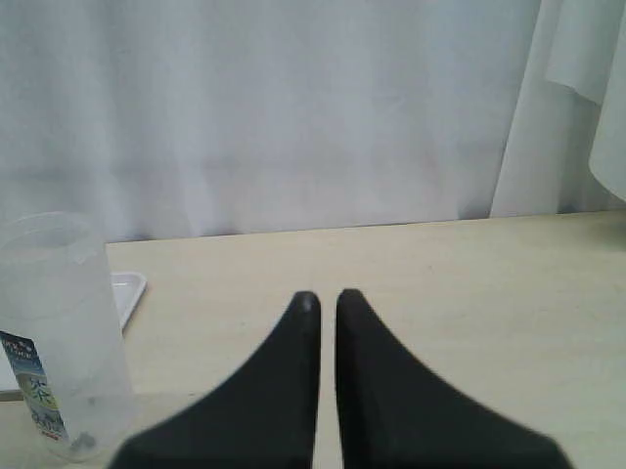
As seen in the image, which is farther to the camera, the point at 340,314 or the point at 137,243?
the point at 137,243

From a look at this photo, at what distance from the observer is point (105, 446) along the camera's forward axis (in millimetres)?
371

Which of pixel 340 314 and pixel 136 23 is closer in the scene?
pixel 340 314

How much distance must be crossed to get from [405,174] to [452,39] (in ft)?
0.625

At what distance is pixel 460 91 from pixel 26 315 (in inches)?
22.27

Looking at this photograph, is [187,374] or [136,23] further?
[136,23]

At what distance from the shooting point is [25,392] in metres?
0.346

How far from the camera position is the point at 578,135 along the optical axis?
693mm

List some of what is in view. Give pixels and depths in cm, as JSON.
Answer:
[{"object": "container", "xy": [59, 332], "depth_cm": 31.7}]

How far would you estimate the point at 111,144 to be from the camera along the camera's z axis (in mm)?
664

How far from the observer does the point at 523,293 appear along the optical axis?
0.550m

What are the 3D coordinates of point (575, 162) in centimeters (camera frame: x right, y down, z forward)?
(38.6, -7.7, 71.3)

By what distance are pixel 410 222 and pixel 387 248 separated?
0.096 meters

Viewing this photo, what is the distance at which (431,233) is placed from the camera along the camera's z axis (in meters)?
0.708

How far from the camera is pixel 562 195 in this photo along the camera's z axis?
737 mm

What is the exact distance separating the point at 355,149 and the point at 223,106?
191 mm

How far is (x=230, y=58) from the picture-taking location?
621mm

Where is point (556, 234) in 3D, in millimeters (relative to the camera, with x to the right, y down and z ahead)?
(345, 28, 688)
